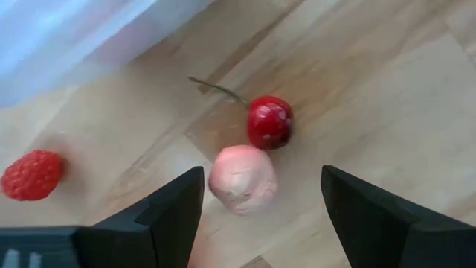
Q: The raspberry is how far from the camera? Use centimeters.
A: ~12.0 centimetres
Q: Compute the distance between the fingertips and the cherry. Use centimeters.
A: ~2.5 centimetres
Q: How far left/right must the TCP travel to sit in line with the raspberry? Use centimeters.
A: Left: 11.7 centimetres
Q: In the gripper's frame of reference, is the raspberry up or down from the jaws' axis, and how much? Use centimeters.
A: Down: 0.6 centimetres
